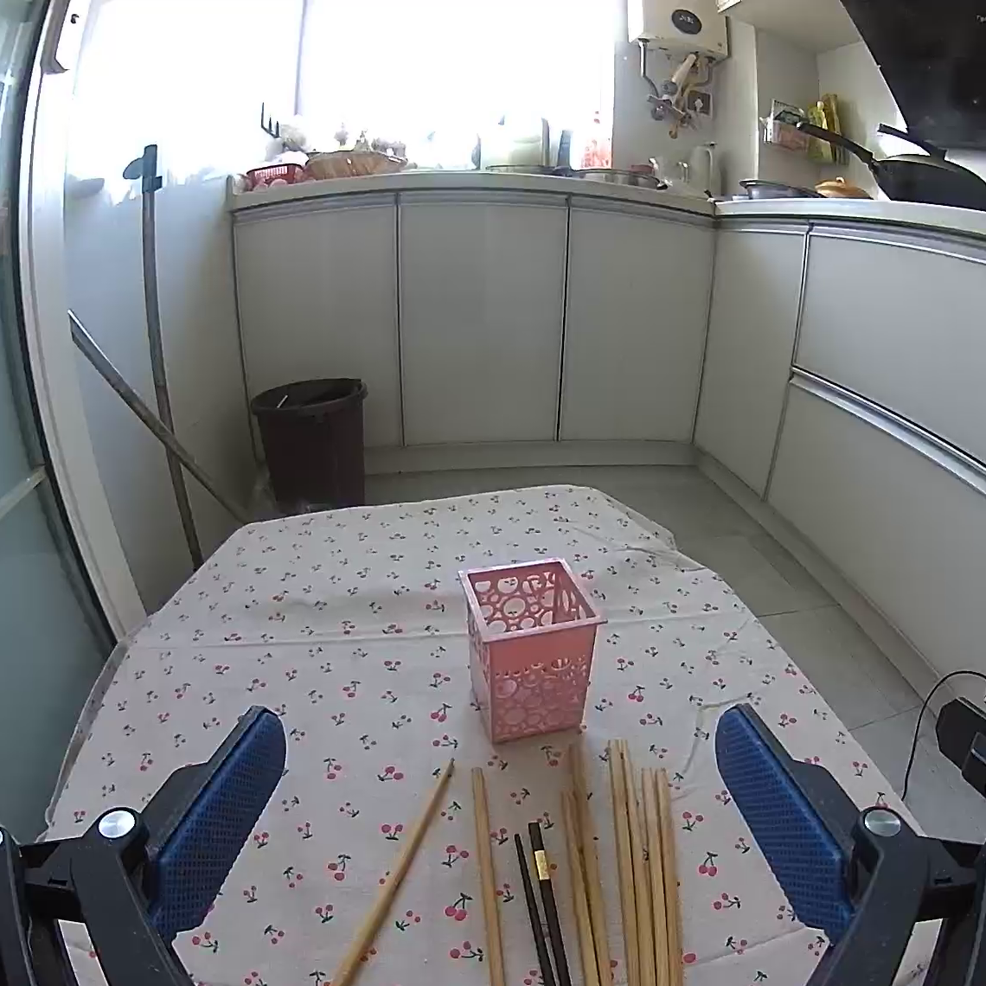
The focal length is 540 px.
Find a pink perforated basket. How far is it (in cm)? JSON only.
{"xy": [544, 642], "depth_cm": 31.7}
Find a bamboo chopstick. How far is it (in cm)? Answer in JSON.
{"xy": [375, 915], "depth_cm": 24.7}
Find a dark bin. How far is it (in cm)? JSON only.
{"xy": [309, 423], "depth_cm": 98.7}
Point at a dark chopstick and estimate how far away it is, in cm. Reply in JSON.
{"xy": [525, 861], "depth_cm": 28.2}
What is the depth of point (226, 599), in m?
0.496
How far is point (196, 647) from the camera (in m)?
0.433
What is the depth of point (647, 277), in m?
1.175
